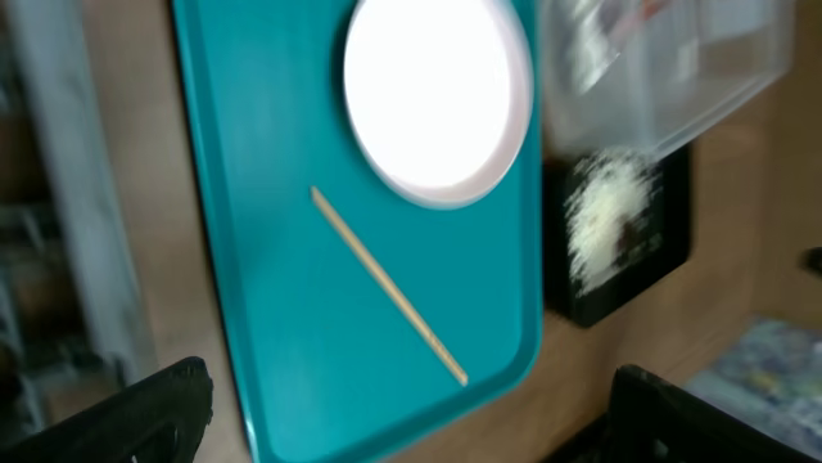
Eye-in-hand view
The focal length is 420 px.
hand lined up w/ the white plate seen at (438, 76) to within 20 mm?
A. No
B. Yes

A.

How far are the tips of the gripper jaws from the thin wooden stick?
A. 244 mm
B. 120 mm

A.

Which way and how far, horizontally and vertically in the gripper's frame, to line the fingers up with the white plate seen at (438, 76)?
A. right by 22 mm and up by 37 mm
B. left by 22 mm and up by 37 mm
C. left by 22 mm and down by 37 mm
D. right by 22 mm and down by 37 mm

A.

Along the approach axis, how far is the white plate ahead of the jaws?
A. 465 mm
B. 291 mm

B.

